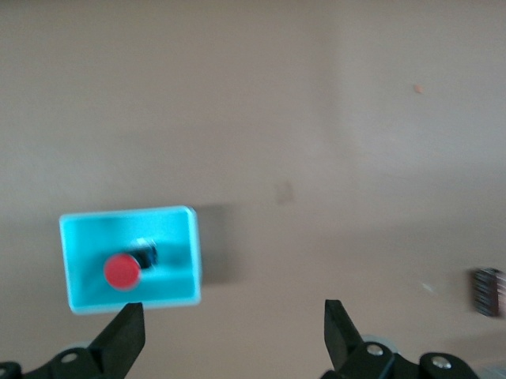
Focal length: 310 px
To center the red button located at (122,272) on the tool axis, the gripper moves 13 cm left and 4 cm down.
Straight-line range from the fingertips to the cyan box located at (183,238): 26 cm.
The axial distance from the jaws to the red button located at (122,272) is 16 cm.
